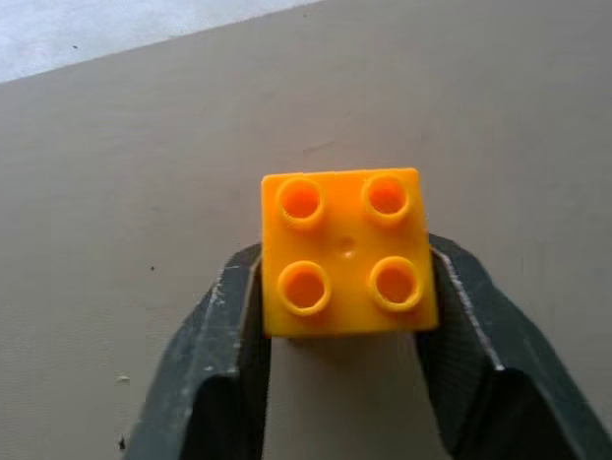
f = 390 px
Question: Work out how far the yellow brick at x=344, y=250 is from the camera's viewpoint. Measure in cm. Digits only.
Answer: 7.9

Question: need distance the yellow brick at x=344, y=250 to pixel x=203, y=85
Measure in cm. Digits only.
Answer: 8.7

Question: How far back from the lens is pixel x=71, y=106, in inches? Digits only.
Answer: 5.2

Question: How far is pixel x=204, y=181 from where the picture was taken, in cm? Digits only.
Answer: 12.0

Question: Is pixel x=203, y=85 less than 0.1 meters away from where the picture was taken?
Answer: No

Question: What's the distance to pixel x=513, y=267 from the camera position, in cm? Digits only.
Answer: 10.6

